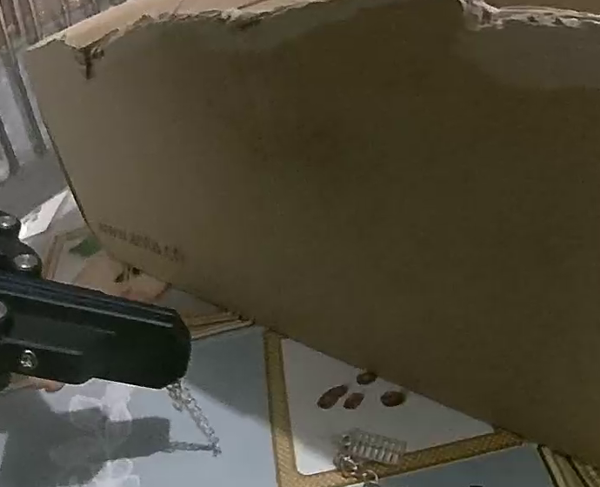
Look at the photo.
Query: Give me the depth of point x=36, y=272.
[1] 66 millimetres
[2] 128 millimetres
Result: 2
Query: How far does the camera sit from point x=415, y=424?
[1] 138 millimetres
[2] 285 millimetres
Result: 1
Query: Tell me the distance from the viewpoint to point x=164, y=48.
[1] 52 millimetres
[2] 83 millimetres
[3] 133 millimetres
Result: 3
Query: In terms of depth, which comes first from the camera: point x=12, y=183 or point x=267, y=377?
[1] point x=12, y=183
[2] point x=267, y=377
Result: 2
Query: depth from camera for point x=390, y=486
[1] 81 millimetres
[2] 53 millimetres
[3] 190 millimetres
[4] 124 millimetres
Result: 4
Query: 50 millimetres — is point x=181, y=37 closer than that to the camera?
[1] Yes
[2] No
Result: 2
